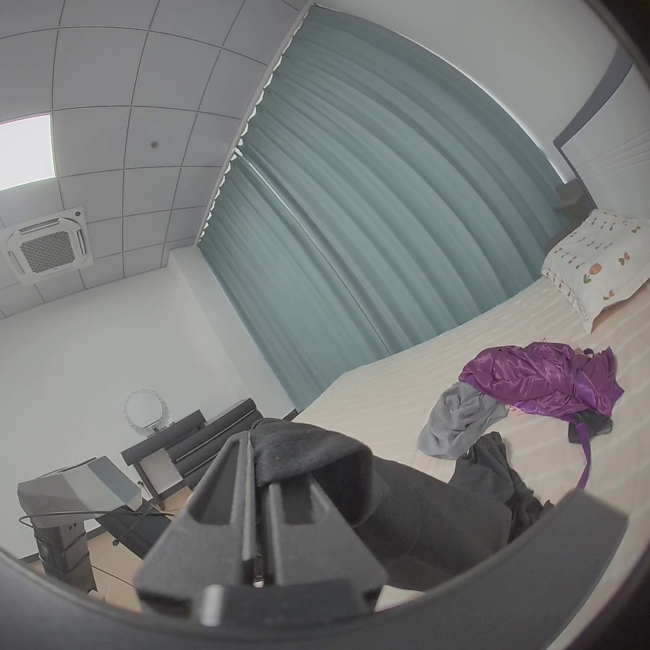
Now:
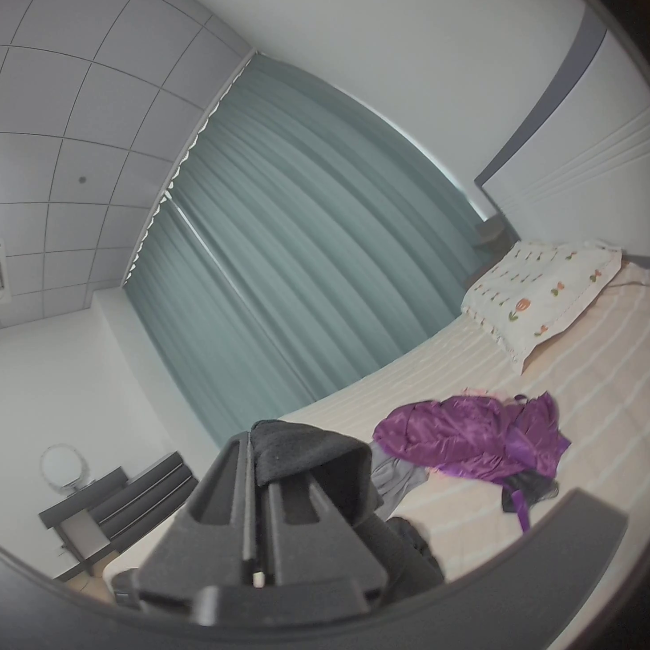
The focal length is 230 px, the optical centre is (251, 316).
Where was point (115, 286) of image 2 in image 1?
[190, 244]
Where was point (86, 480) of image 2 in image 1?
[166, 422]
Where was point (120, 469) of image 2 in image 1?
[198, 411]
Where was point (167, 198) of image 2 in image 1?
[237, 155]
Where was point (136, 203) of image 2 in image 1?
[208, 162]
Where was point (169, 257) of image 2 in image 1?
[244, 213]
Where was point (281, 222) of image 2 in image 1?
[361, 173]
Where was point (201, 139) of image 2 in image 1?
[268, 94]
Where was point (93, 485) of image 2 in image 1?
[172, 426]
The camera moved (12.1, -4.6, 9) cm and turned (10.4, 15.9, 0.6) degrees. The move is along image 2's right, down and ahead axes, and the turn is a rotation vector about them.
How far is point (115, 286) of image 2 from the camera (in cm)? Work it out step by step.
In image 1: (190, 244)
Lens distortion: too large to triangulate
Depth by eye ≈ 309.7 cm
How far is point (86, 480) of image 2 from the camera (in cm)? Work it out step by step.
In image 1: (166, 422)
Lens distortion: too large to triangulate
Depth by eye ≈ 182.6 cm
